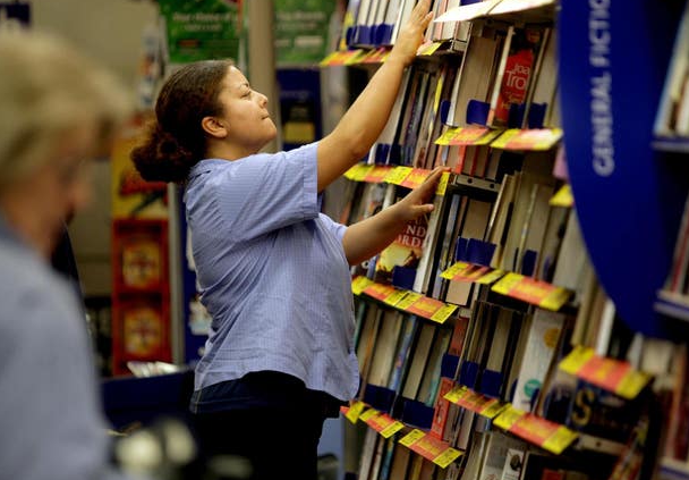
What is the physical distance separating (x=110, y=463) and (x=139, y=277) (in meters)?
12.9

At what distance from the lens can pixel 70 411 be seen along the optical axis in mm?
3392

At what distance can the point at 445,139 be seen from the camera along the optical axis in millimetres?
7164

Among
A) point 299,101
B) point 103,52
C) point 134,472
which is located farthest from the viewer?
point 103,52

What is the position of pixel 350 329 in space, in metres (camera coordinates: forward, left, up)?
(7.20, -0.02, -0.28)

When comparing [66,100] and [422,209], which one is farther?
[422,209]

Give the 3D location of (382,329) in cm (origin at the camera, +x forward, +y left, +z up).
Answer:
(903, -15, -35)

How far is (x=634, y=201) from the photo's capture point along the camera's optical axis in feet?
17.1

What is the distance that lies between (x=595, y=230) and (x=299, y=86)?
1068cm

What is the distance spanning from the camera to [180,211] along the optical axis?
1583 centimetres

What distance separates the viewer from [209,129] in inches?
276

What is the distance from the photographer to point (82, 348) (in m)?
3.53

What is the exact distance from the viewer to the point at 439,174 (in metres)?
7.54

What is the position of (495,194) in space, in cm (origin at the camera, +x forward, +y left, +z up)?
(759, -49, 15)

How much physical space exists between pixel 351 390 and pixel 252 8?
11.6 feet

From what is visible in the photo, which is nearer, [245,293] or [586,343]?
[586,343]

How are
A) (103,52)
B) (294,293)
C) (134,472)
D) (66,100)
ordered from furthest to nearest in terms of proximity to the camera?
(103,52) > (294,293) > (134,472) > (66,100)

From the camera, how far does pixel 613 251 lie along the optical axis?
17.1 ft

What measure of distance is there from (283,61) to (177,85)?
9.33 meters

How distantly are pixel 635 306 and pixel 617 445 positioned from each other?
2.34ft

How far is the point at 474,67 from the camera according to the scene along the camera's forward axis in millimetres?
7203

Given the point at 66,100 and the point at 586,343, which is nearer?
the point at 66,100

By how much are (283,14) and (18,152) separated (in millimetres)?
12726
